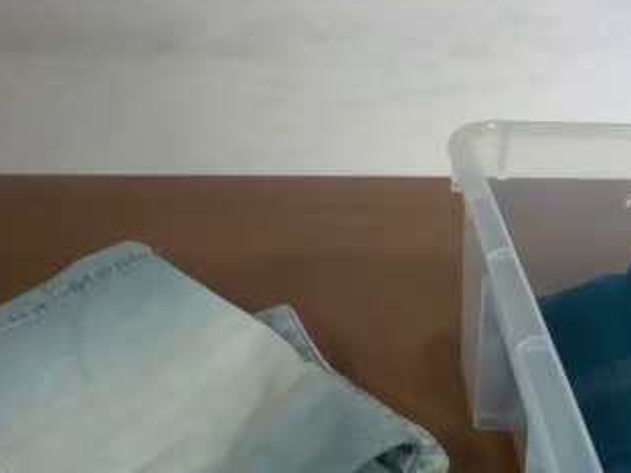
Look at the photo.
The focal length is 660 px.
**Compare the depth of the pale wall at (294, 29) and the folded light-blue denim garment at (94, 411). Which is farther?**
pale wall

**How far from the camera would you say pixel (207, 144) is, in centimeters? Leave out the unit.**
61

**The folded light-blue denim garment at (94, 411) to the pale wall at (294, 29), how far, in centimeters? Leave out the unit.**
37

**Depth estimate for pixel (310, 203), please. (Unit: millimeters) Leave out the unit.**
565

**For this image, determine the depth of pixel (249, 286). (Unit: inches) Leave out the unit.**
18

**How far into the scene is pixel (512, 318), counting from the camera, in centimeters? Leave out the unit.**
22

